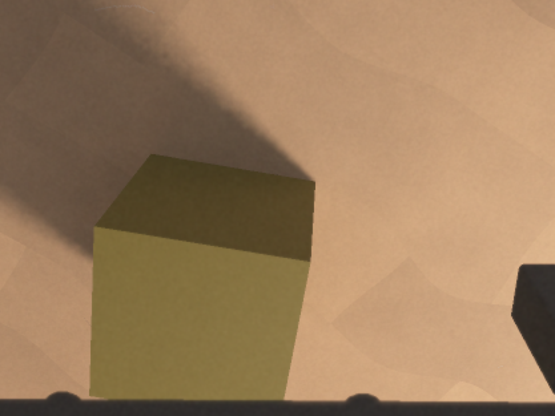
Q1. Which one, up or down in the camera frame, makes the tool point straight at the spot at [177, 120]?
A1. Up.

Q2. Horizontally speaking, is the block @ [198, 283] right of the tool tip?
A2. No.

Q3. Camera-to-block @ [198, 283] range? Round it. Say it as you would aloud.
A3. Fourteen centimetres.

